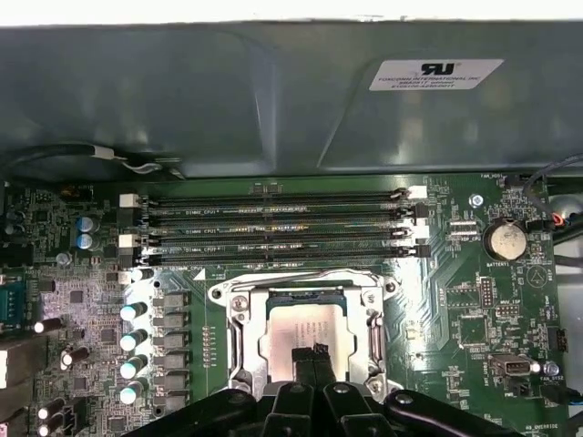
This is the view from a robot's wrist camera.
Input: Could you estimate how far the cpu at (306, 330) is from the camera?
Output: About 187 mm
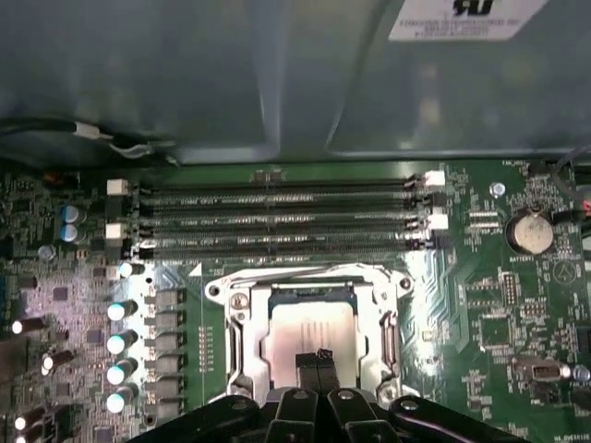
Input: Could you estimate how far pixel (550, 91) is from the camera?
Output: About 119 mm
